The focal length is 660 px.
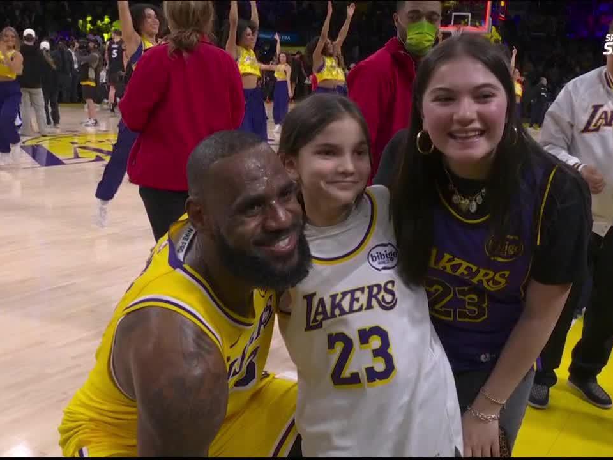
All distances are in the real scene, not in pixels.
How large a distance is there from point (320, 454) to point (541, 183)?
0.75 meters

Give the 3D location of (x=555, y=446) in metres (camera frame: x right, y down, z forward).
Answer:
(0.99, 0.86, 2.61)

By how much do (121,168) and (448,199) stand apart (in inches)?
116

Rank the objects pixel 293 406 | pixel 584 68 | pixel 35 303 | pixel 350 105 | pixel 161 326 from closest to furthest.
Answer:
pixel 161 326, pixel 350 105, pixel 293 406, pixel 35 303, pixel 584 68

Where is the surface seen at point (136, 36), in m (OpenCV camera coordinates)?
(-0.91, -1.04, 3.59)

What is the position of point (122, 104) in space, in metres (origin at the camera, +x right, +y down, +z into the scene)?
(-0.83, -0.57, 3.04)

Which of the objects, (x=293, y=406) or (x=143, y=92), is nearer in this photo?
(x=293, y=406)

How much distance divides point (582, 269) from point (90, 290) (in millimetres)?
3337

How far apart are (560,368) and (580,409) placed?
48 centimetres

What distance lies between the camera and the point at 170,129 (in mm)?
3020

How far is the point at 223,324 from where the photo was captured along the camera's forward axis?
1.44 m

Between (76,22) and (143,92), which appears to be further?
(76,22)

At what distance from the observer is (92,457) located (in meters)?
1.54

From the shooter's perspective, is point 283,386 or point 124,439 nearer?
point 124,439

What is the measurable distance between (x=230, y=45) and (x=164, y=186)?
2.95 metres

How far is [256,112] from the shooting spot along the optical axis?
7.30 metres

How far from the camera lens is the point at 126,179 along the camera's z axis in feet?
26.6

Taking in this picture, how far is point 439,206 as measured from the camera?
4.90ft

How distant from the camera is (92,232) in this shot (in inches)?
213

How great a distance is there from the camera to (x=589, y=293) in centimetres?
316

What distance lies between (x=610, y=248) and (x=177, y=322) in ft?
7.34

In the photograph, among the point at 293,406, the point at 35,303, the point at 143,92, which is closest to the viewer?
the point at 293,406

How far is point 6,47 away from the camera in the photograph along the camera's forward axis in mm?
8036
